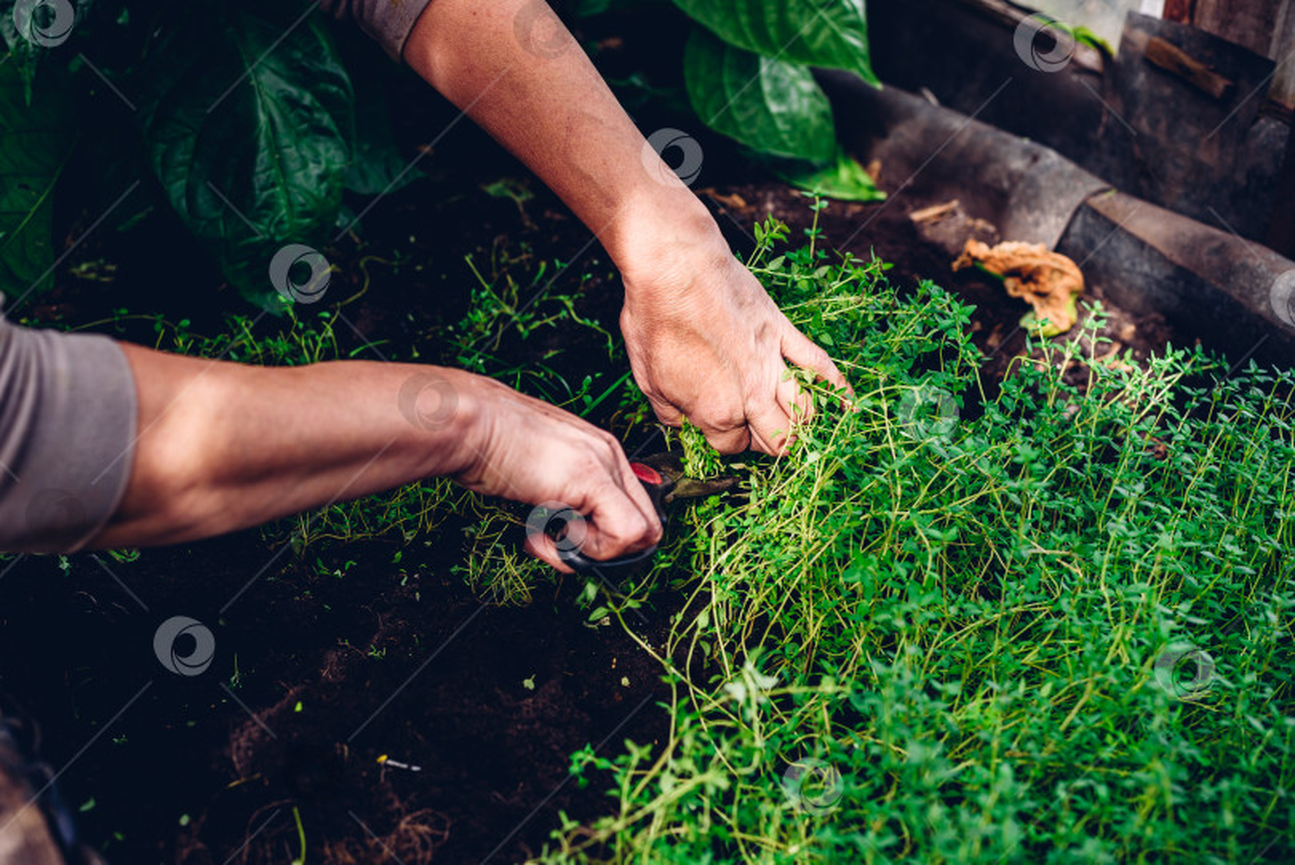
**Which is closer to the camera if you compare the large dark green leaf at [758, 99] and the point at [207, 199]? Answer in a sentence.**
Measured from the camera, the closer of the large dark green leaf at [758, 99] and the point at [207, 199] is the point at [207, 199].

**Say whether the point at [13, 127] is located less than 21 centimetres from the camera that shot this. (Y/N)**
N

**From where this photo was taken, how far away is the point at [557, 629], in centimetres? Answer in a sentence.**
From the viewpoint of this photo, the point at [557, 629] is 46.9 centimetres away.

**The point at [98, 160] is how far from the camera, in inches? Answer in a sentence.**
The point at [98, 160] lies at roughly 21.4 inches from the camera.

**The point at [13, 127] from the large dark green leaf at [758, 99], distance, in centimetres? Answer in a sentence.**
As the crow flies, the point at [13, 127] to the large dark green leaf at [758, 99] is 42.5 centimetres.

